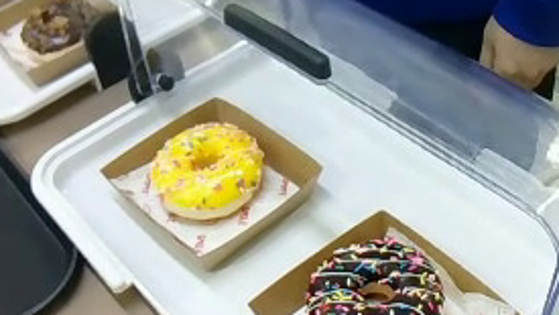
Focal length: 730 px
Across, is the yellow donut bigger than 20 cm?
Nope
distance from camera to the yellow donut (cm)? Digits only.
58
